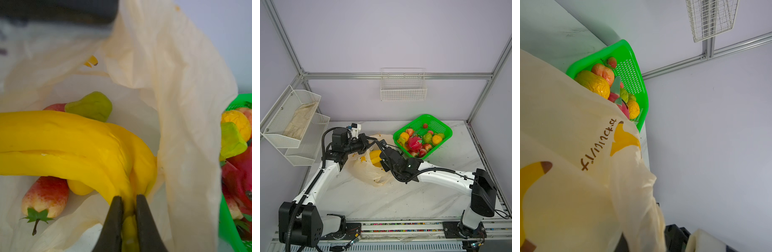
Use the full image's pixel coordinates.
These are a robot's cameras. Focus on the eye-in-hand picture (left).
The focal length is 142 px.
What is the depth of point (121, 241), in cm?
7.0
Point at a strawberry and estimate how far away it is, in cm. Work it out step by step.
Pixel: (45, 196)
Edges: (29, 188), (57, 215)
Size in pixels = √((57 − 29)² + (215 − 188)²) = 39 px
Actual size ≈ 5.6 cm
Distance from the camera = focal length × actual size / size in pixels = 142 × 5.6 / 39 = 20.4 cm
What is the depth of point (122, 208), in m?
0.085
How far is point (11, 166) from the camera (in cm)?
14.6
